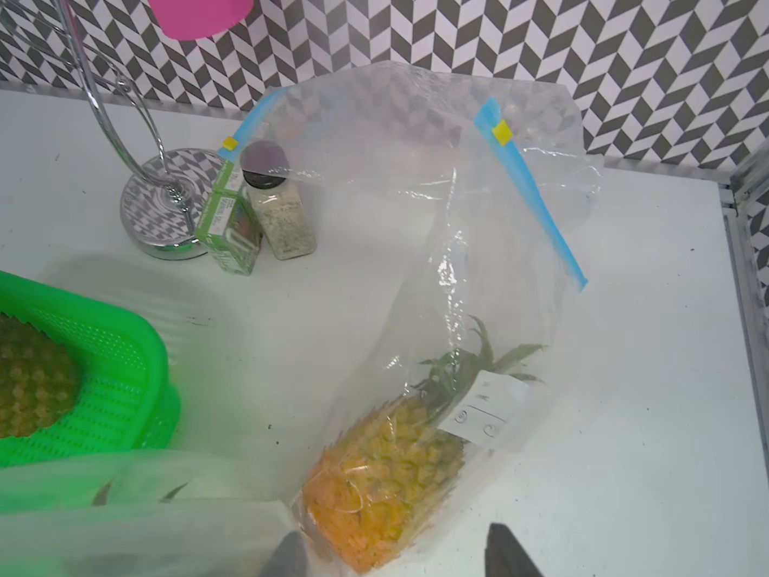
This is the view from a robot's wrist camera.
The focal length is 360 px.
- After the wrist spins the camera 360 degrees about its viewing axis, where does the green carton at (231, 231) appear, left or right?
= left
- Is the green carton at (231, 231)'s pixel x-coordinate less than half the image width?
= yes
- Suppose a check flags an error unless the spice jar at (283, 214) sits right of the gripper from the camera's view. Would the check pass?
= no
